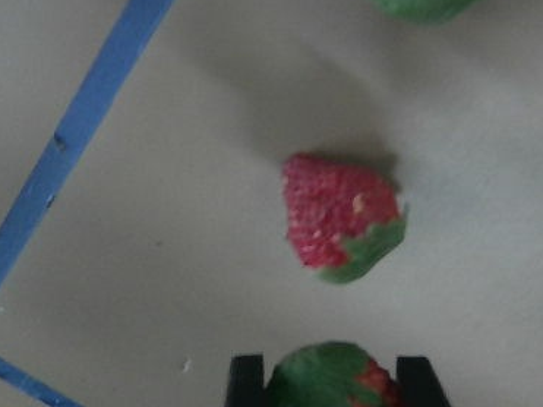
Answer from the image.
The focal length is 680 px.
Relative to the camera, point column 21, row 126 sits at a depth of 201 mm.
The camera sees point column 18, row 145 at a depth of 205 mm.
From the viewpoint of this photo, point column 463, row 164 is 186 mm away.
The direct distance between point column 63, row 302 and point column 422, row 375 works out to 134 mm.
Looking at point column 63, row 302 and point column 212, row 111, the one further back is point column 63, row 302.
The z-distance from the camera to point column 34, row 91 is 195 mm.
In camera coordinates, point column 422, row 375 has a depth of 148 mm.
